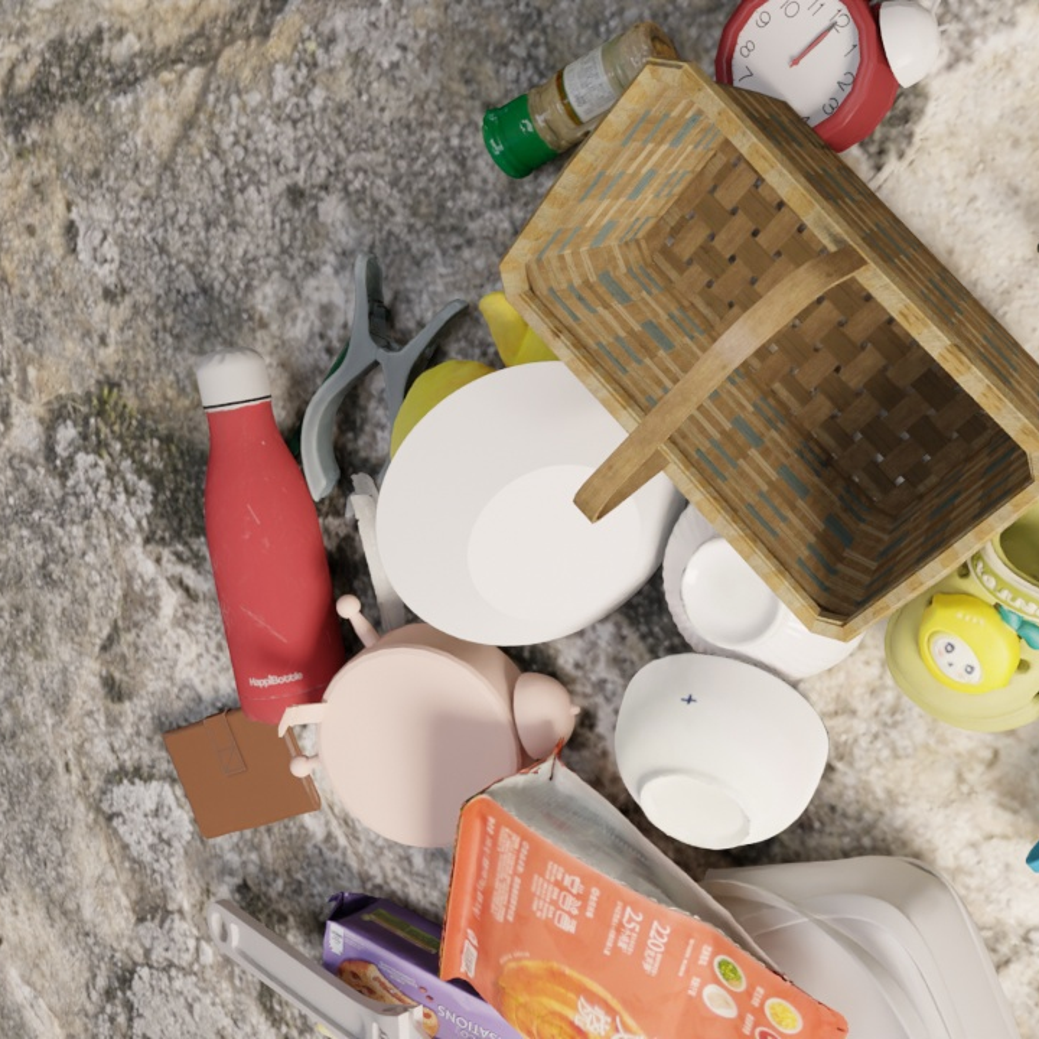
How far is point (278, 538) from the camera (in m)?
0.815
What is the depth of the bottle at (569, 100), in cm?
72.0
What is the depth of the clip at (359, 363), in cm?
82.2
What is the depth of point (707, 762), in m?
0.665
